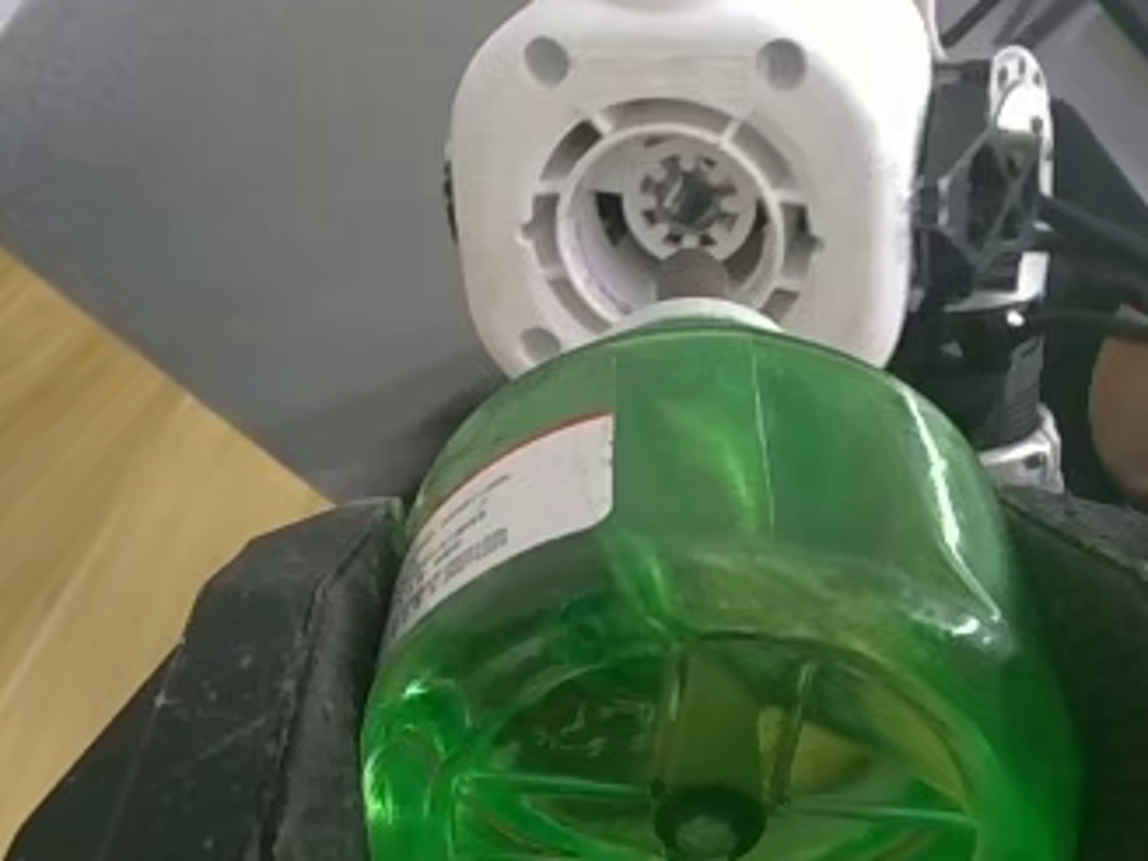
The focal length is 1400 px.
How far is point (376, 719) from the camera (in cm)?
8.0
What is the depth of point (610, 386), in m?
0.09
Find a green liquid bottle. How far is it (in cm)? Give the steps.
Position in the image: (722, 764)
Endpoints: (376, 684), (1051, 684)
Apparent size = 1051 − 376 = 675 px
Physical size ≈ 3.8 cm
Distance = focal length × physical size / apparent size = 1400 × 3.8 / 675 = 7.9 cm
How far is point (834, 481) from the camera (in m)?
0.08
